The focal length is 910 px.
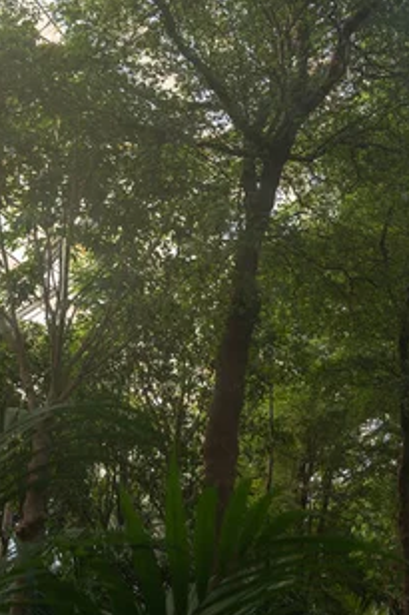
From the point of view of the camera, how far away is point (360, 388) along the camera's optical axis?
9566mm

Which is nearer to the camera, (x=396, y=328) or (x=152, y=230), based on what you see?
(x=152, y=230)

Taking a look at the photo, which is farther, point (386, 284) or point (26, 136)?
point (386, 284)

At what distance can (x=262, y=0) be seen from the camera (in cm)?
557

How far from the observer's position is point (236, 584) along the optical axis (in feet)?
4.69

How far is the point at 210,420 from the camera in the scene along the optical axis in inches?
216

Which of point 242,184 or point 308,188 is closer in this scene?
point 242,184

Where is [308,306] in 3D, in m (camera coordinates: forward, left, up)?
(6.76, -0.76, 0.01)

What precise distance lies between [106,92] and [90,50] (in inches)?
15.2

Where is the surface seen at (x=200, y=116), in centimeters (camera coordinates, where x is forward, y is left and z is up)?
(584, 2, 124)

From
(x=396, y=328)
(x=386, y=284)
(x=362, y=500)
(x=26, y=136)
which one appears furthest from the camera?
(x=362, y=500)

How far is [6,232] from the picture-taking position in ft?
20.4

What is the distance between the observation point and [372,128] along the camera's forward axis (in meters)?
6.08

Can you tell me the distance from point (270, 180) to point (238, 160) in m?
0.75

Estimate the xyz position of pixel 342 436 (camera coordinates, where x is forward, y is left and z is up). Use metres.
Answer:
(11.22, -1.64, -1.52)

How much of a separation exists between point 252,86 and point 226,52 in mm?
302

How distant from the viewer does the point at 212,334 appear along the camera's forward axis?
7279 millimetres

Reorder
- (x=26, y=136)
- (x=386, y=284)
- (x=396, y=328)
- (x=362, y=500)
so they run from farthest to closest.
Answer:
(x=362, y=500) → (x=396, y=328) → (x=386, y=284) → (x=26, y=136)

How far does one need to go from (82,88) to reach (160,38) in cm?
78

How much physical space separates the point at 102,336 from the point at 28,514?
127 cm

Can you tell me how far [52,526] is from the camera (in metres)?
4.14

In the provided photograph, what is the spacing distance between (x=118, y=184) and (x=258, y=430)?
5.51 meters

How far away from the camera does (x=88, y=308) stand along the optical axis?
7069mm
